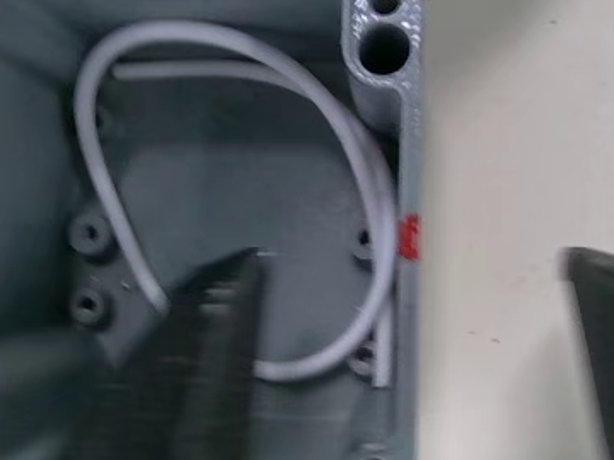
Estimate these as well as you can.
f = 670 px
Prompt: How far from the camera would you say the surface at 304,411 is?
(A) 97.3 centimeters
(B) 23.5 centimeters
(C) 11.6 centimeters
(D) 47.8 centimeters
Response: C

Prompt: Let me know the depth of the surface at 558,33.
(A) 24.5 centimeters
(B) 12.5 centimeters
(C) 6.4 centimeters
Response: B

Prompt: From this vantage point, how far off is the surface at 251,174?
(A) 12.4 centimeters
(B) 4.0 centimeters
(C) 2.2 centimeters
(D) 7.0 centimeters
Response: A

Prompt: Find the depth of the surface at 294,348.
(A) 44.4 centimeters
(B) 29.4 centimeters
(C) 12.9 centimeters
(D) 19.5 centimeters
Response: C

Prompt: in the picture how much farther away the surface at 116,65 is than the surface at 391,387
(A) 5.0 centimeters
(B) 1.5 centimeters
(C) 2.7 centimeters
(D) 9.2 centimeters
Response: C

Prompt: Need depth of the surface at 118,302 from the camera.
(A) 23.5 centimeters
(B) 6.5 centimeters
(C) 12.4 centimeters
(D) 3.5 centimeters
Response: C

